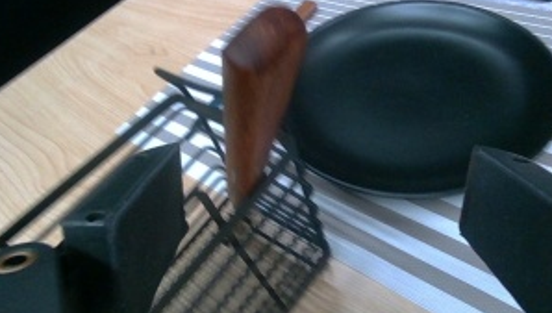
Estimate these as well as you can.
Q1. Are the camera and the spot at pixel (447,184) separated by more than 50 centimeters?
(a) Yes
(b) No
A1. b

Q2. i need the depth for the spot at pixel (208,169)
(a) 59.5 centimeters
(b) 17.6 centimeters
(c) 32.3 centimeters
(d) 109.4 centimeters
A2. c

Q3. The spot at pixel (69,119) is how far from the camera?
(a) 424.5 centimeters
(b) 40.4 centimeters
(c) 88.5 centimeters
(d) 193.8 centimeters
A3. b

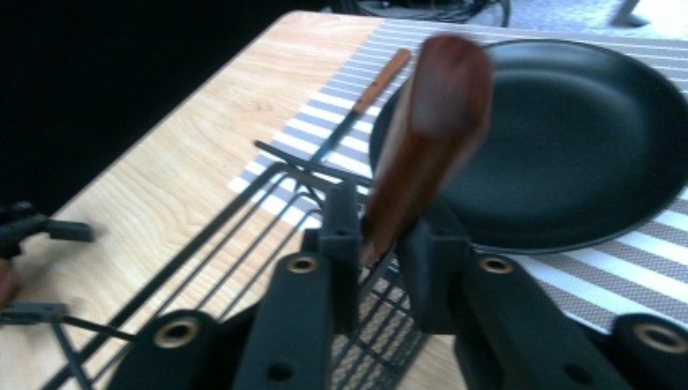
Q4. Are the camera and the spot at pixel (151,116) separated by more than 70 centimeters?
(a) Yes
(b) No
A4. a

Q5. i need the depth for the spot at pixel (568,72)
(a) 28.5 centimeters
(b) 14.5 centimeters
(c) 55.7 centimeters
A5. a

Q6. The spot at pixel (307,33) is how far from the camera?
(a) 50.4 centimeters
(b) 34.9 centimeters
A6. a

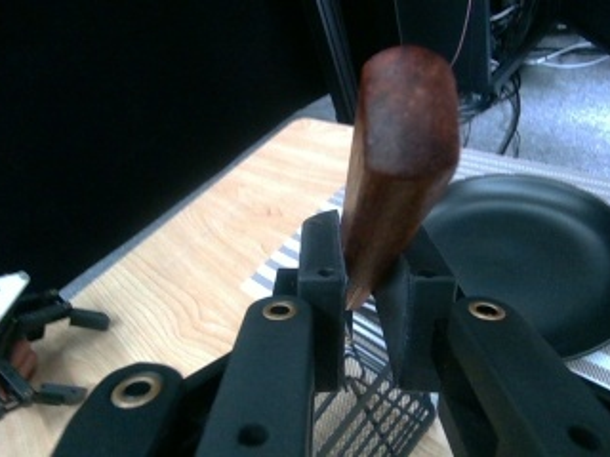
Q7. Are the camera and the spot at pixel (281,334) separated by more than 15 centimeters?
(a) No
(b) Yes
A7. a

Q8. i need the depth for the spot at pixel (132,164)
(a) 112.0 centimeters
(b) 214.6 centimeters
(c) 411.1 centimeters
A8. a

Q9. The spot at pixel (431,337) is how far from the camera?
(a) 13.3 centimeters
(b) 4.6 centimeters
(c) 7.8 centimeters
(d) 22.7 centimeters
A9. c

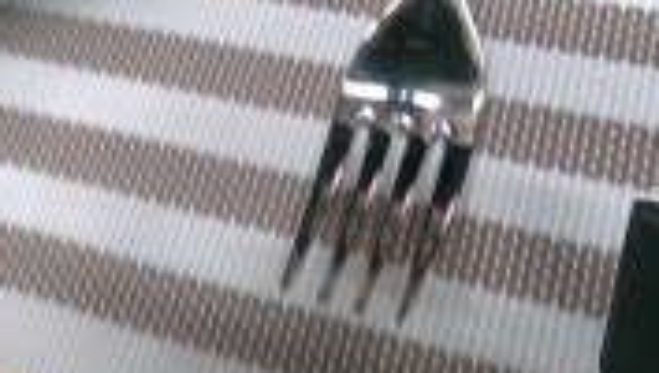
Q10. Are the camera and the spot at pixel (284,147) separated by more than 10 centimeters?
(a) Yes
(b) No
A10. a

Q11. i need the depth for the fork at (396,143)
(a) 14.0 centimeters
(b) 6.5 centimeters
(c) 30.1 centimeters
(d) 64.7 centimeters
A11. a

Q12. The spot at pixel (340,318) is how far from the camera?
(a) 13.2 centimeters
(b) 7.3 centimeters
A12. a

